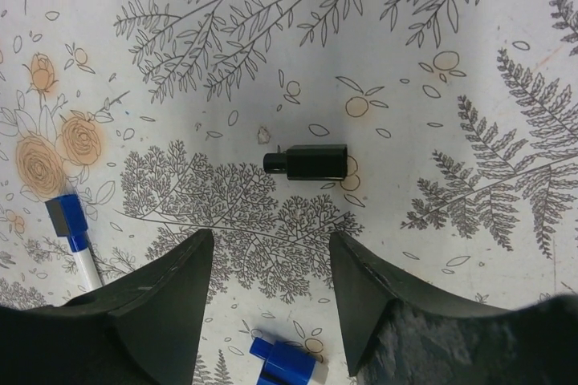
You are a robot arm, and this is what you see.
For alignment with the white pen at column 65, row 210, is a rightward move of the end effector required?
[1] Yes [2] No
[2]
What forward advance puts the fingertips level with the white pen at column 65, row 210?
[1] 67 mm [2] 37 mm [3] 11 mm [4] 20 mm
[2]
